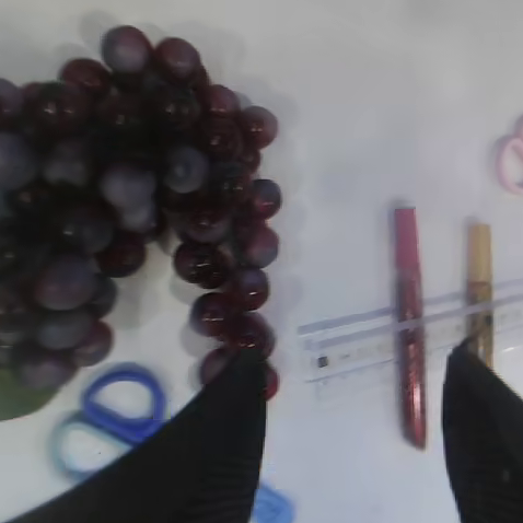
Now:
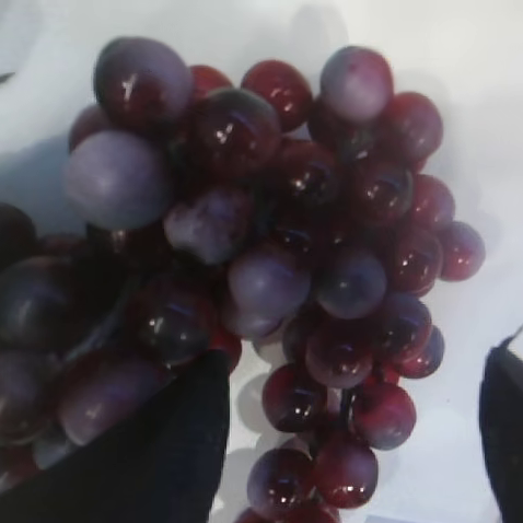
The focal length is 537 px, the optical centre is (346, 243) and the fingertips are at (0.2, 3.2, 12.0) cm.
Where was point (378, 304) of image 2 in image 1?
[207, 173]
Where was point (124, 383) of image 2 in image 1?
[65, 266]
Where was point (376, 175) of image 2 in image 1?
[169, 97]
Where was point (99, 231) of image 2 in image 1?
[11, 194]
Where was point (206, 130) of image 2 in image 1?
[40, 111]
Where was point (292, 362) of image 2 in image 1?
[184, 242]
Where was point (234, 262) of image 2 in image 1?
[97, 180]
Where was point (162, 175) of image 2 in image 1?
[24, 145]
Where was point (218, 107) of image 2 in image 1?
[41, 96]
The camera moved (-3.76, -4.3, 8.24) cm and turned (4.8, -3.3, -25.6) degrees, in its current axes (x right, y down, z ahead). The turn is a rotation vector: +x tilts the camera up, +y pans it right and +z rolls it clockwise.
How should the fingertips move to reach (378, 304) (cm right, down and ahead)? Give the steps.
Match in image 1: (207, 173)
Lens distortion: small
Corrected for the turn = (207, 173) rotated by (-4.8, 3.3, 25.6) degrees = (273, 172)
Shift in y = 172 - 304 = -132 px
Pixels from centre = 172 - 243 = -71 px
Depth = (focal length * move down - pixels from centre * move ahead) / shift = (537 * (-4.3) - (-71) * 8.24) / (-132) = (-2309.1 - (-585.04)) / (-132) = -1724.06 / (-132) = 13.1 cm
Right of the camera = (x - centre x) * depth / focal length = (378 - 346) * 13.1 / 537 = 0.8 cm
Down from the camera = (y - centre y) * depth / focal length = (304 - 243) * 13.1 / 537 = 1.5 cm
From the fingertips = (right, down, depth) - fingertips = (0.8, 1.5, 13.1) - (0.2, 3.2, 12.0) = (0.6, -1.7, 1.1) cm
Would closing now pinch that exact spot? no
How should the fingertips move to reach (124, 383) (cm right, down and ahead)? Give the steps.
Match in image 1: (65, 266)
Lens distortion: small
Corrected for the turn = (65, 266) rotated by (-4.8, 3.3, 25.6) degrees = (110, 195)
Shift in y = 195 - 383 = -188 px
Pixels from centre = 195 - 243 = -48 px
Depth = (focal length * move down - pixels from centre * move ahead) / shift = (537 * (-4.3) - (-48) * 8.24) / (-188) = (-2309.1 - (-395.52)) / (-188) = -1913.58 / (-188) = 10.2 cm
Right of the camera = (x - centre x) * depth / focal length = (124 - 346) * 10.2 / 537 = -4.2 cm
Down from the camera = (y - centre y) * depth / focal length = (383 - 243) * 10.2 / 537 = 2.7 cm
From the fingertips = (right, down, depth) - fingertips = (-4.2, 2.7, 10.2) - (0.2, 3.2, 12.0) = (-4.4, -0.5, -1.8) cm
Would closing now pinch that exact spot? maybe
